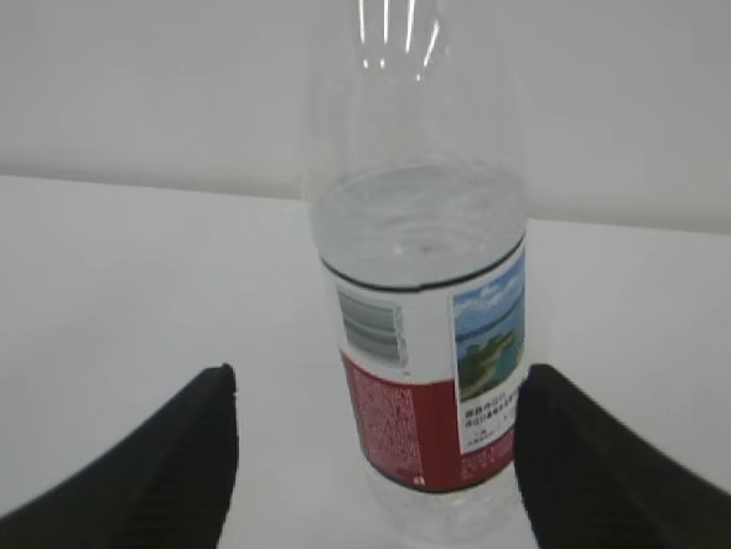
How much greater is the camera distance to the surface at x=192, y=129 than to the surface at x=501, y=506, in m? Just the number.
0.274
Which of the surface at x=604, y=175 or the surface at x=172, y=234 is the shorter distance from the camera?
surface at x=604, y=175
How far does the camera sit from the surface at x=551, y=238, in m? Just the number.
0.393
